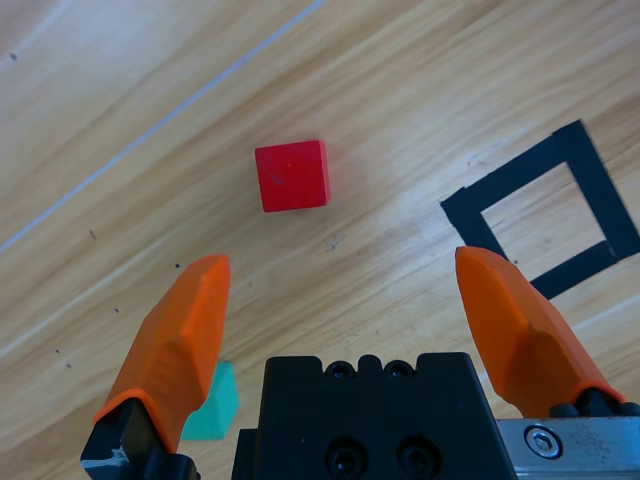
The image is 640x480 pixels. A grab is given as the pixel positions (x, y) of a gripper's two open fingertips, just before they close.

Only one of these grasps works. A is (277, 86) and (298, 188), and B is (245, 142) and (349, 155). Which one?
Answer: B

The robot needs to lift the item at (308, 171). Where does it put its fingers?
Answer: [[253, 177], [343, 171]]

